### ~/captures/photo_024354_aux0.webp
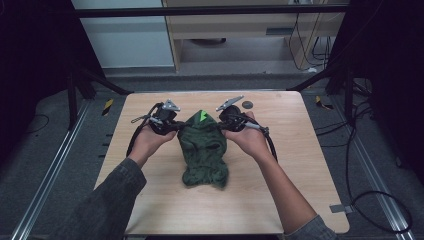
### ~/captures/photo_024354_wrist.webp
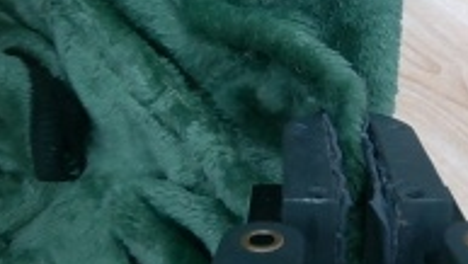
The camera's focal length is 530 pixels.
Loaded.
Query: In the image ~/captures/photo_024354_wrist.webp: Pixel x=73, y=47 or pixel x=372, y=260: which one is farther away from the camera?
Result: Pixel x=73, y=47.
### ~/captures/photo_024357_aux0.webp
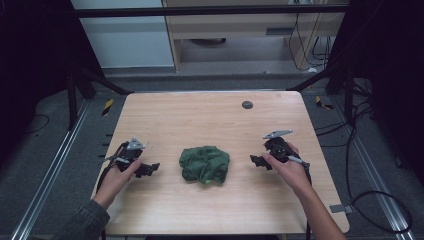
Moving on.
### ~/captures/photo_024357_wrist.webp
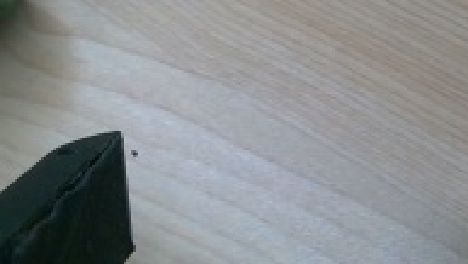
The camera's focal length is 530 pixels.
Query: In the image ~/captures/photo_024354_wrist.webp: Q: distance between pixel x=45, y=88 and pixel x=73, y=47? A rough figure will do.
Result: That's roughly 1 inch.
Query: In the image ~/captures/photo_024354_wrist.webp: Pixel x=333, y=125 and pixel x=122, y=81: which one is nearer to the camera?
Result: Closer: pixel x=333, y=125
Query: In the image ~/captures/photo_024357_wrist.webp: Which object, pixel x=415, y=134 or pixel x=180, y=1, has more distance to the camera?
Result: Pixel x=180, y=1, by depth.
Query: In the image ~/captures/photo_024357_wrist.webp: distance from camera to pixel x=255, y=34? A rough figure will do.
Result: Around 6 inches.
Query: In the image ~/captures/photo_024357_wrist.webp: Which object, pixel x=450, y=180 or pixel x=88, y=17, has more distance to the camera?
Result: Farther: pixel x=88, y=17
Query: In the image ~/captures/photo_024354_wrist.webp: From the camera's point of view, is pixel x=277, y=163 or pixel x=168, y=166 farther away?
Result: Pixel x=168, y=166 is further.
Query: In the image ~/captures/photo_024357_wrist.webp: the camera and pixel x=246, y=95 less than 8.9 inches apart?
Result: Yes.
